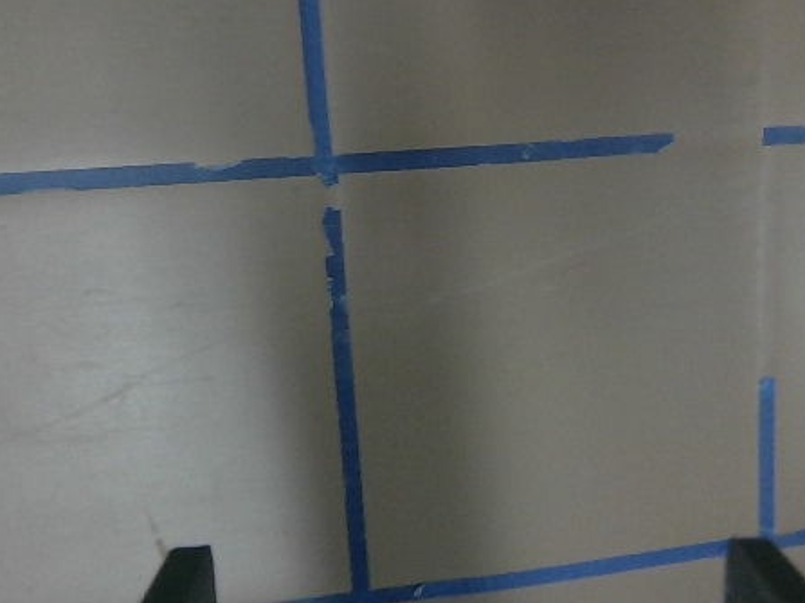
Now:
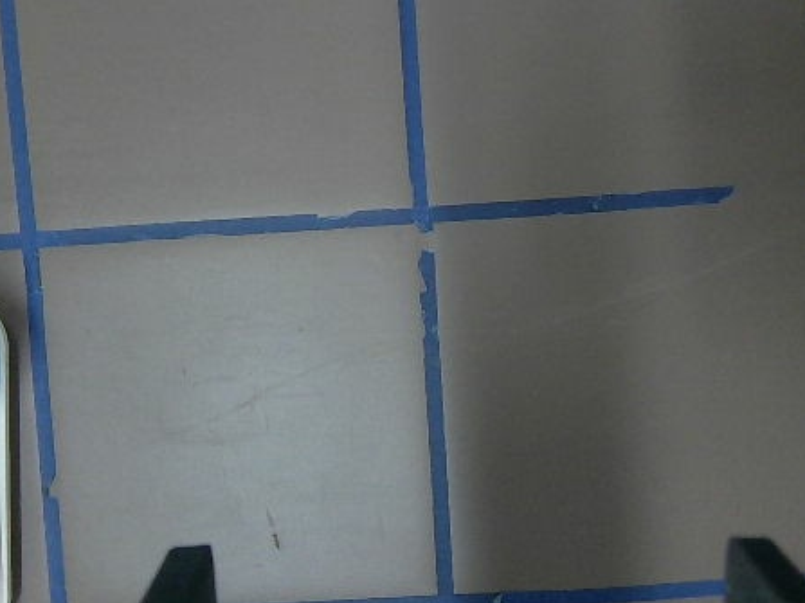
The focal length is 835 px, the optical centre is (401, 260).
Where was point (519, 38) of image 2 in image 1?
out of view
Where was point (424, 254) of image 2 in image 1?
[328, 212]
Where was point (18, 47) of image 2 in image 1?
out of view
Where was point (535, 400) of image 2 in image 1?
[457, 375]
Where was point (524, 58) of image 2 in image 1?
out of view
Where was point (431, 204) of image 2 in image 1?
[335, 152]
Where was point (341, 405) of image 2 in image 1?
[233, 391]
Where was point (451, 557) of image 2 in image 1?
[363, 551]
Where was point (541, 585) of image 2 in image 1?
[461, 574]
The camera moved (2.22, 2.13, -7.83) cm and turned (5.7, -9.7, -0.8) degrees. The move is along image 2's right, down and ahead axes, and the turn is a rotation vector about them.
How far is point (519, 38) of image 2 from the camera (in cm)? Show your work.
Same point in image 1: out of view, so can't triangulate
Estimated depth ≈ 49.8 cm
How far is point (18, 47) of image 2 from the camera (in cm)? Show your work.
Same point in image 1: out of view, so can't triangulate
Estimated depth ≈ 50.5 cm
